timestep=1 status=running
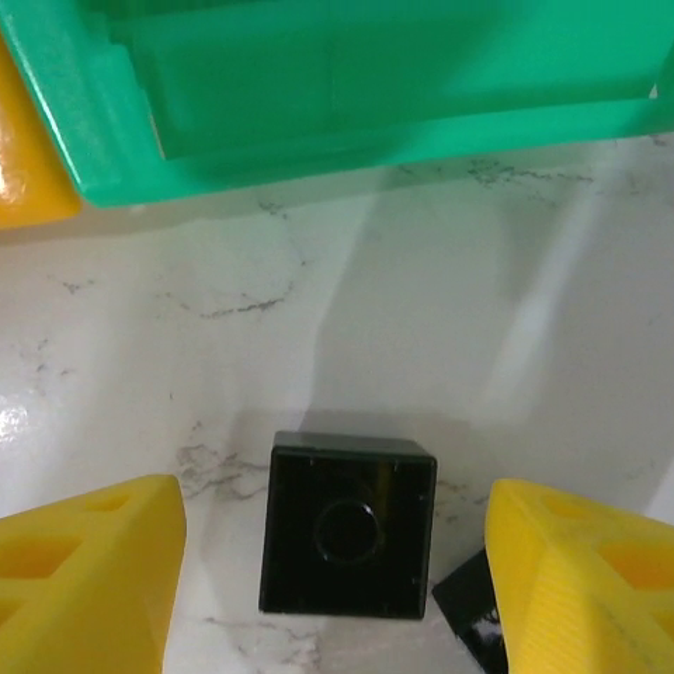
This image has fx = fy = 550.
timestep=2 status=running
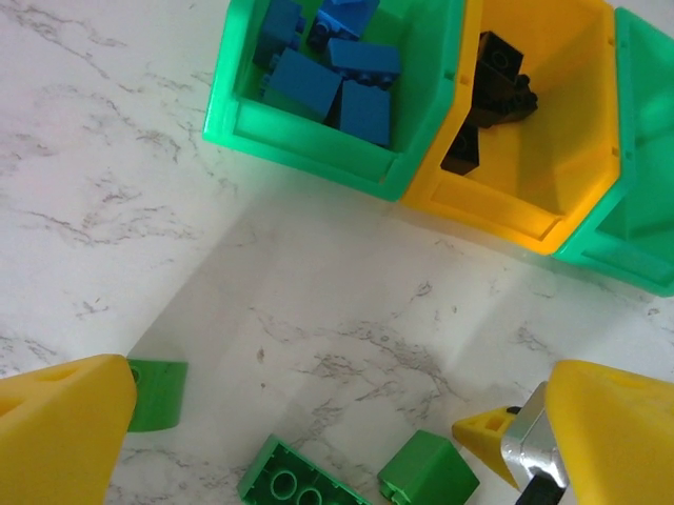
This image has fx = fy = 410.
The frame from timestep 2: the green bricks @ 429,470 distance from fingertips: 160 mm
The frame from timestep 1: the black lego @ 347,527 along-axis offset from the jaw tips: 6 mm
